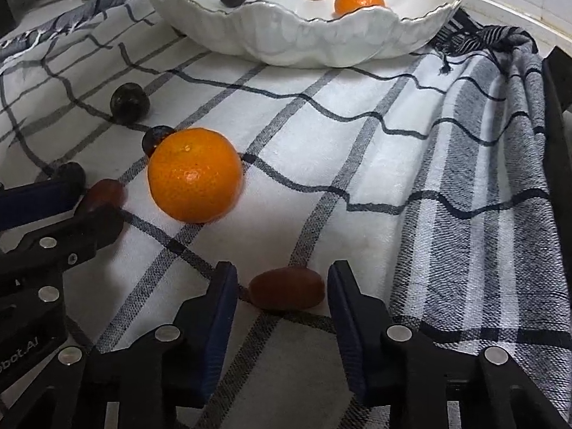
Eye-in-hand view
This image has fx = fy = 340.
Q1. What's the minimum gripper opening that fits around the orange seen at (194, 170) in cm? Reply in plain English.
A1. I'd put it at 4.2 cm.

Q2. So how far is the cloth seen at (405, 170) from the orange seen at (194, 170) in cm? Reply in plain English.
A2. 11.3 cm

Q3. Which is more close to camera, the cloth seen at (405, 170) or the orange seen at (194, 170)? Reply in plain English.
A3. The orange, by the look of it.

